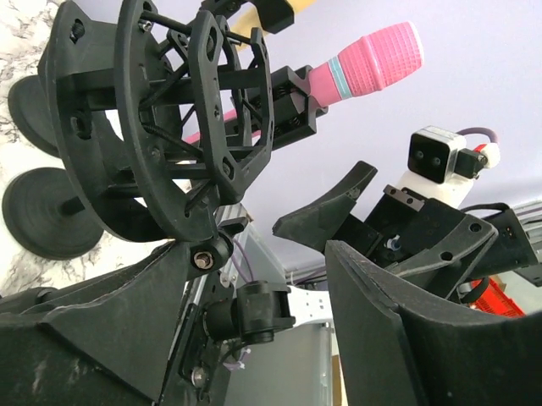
The gap between the jaw tips and the pink microphone near (388, 54) is about 195 mm.
The gap between the jaw tips and the stand near (47, 220) is about 315 mm.
Along where the gripper points, the separation between its tips and the yellow microphone near (249, 20) is 293 mm.
Lining my fingers up with the yellow microphone near (249, 20) takes a sideways move of 19 mm left.
